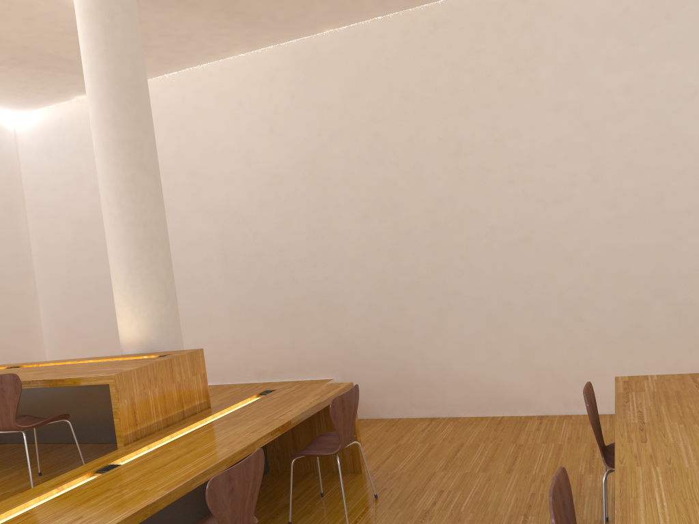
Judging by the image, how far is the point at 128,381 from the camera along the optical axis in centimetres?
330

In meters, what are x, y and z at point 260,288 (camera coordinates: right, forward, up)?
(-0.85, 5.79, -0.25)

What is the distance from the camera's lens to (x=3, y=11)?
4425 mm

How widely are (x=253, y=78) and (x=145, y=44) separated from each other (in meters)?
0.99

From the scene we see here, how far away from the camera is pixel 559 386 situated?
187 inches

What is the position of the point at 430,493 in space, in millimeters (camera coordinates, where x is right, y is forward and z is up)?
(474, 3547, -1358)

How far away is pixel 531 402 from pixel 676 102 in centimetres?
248

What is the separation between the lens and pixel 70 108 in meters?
6.65

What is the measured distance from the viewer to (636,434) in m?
2.33

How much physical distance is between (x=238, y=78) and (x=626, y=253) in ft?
12.3

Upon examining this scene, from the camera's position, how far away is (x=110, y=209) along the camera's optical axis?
13.8ft

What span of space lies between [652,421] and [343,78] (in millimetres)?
3876

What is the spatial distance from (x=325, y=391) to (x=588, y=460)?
1.67 m

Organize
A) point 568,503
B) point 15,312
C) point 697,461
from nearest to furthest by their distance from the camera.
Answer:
point 568,503
point 697,461
point 15,312

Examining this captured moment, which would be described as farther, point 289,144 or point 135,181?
point 289,144

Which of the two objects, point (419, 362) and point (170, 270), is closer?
point (170, 270)

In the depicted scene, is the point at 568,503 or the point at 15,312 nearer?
the point at 568,503

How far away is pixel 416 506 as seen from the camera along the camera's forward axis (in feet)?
11.1

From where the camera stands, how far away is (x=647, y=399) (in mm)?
2765

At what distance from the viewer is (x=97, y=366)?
3.72m

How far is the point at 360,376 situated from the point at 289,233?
1.46 meters

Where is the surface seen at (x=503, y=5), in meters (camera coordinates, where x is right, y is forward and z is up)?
(1.21, 4.75, 2.01)

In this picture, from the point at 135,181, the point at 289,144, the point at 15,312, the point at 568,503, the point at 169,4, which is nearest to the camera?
the point at 568,503
